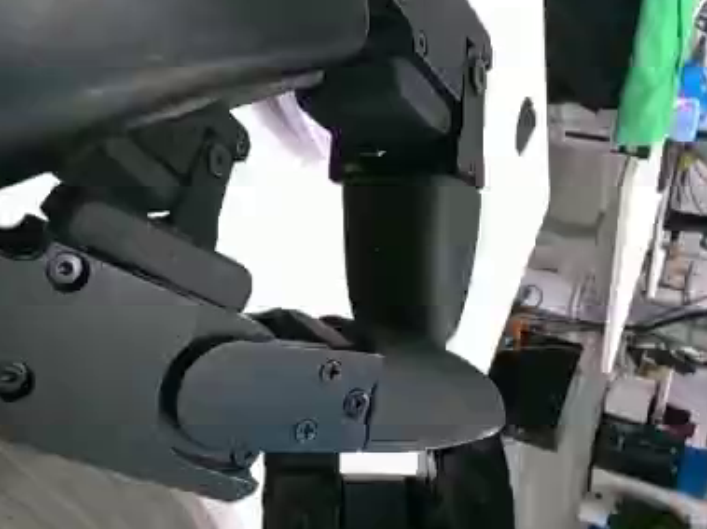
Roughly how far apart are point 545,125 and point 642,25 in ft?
0.80

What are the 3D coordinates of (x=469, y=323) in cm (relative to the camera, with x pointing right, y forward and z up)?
(10.4, 66.1, -5.3)

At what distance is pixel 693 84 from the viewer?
1355 millimetres

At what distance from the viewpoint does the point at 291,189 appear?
34.8 centimetres

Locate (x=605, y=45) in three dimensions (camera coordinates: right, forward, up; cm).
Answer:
(33.0, 94.4, 28.9)

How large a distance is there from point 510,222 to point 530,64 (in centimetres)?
15.5

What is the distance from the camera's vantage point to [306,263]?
37.6 centimetres

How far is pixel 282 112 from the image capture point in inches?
12.85

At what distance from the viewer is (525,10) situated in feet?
2.09

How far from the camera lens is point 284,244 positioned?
1.158 ft

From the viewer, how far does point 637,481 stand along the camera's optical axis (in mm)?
3919

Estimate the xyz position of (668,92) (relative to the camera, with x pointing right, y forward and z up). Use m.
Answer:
(0.425, 0.969, 0.234)

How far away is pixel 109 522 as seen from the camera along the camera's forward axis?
137.9 centimetres

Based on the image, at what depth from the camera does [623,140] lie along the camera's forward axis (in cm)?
99.6
